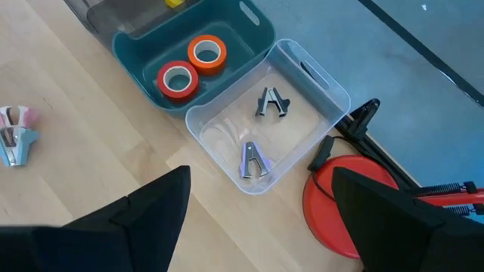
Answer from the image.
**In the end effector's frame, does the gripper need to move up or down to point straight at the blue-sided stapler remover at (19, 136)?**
down

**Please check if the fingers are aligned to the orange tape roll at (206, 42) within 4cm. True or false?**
false

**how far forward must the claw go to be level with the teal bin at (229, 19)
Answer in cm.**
36.0cm

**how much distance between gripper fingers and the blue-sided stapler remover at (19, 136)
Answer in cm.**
39.1cm

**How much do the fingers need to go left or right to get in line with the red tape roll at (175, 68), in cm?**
left 11.1cm

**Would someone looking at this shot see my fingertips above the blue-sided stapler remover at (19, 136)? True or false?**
false

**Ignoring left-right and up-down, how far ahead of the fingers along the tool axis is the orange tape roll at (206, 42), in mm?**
324mm

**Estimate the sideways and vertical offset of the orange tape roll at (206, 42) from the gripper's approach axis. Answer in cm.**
left 6.7cm, up 5.7cm

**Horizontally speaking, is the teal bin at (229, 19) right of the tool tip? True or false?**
false

